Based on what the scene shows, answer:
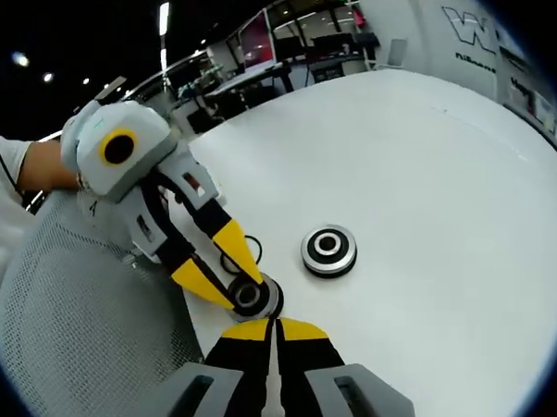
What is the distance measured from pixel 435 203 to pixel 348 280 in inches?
4.71

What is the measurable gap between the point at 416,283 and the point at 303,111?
0.37 m

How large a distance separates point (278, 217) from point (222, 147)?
0.23 meters

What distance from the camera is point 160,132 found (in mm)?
86

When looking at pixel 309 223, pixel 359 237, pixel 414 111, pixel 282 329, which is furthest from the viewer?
pixel 414 111

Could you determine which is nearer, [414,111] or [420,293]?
[420,293]

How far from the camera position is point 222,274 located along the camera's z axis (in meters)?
0.16

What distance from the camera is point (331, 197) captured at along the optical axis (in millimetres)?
189

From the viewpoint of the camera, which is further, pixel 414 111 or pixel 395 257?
pixel 414 111

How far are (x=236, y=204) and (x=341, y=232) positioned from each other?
0.424 feet

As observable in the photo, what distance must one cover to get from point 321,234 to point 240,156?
0.698 feet

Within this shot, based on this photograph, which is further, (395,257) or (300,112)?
(300,112)

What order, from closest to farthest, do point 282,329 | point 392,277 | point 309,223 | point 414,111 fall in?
point 282,329 → point 392,277 → point 309,223 → point 414,111

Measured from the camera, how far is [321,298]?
0.13 meters

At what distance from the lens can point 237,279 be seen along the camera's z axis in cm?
13.5

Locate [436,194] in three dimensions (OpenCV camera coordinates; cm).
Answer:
(16.2, -1.7, 15.3)

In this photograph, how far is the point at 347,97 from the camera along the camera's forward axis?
1.274 ft

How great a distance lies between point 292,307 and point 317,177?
0.14 m

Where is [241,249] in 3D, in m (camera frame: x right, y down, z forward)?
(-0.025, 0.027, 0.128)

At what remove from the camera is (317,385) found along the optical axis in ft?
0.13

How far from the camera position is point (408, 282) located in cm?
11.3

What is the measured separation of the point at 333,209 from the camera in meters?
0.18

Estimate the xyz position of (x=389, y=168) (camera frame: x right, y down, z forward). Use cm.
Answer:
(12.7, -4.7, 19.4)
